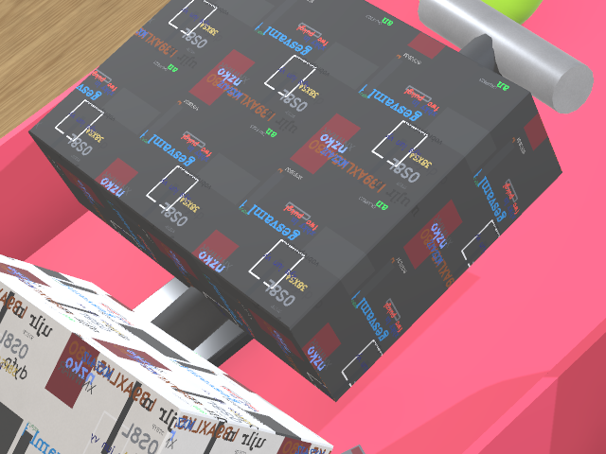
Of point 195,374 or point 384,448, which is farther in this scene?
point 384,448

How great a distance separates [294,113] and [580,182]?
17.4 cm

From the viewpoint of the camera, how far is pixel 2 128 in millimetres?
3037

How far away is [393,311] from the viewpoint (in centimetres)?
86.1

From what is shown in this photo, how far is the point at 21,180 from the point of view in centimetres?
105.5

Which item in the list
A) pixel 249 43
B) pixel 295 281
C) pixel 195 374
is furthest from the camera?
pixel 249 43

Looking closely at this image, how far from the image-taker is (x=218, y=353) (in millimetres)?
949

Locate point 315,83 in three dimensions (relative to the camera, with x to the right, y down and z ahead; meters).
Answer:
(0.006, -0.069, 0.904)

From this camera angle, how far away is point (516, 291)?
3.053ft

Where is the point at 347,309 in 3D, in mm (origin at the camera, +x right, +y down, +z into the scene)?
(20, 37, 838)

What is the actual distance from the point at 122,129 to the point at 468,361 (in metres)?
0.206

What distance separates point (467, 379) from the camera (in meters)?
0.893

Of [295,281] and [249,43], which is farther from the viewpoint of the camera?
[249,43]

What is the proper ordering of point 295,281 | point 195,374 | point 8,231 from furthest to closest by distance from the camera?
point 8,231, point 295,281, point 195,374

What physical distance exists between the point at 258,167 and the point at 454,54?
10.7cm

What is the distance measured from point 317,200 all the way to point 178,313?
105 mm

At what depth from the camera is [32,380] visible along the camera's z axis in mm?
741

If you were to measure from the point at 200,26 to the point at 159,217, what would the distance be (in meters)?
0.122

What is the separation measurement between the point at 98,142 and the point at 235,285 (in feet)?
0.434

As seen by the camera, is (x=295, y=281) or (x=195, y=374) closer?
(x=195, y=374)

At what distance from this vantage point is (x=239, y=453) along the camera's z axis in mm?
727

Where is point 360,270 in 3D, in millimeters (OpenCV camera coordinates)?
(25, 19, 832)

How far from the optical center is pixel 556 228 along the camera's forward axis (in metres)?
0.958
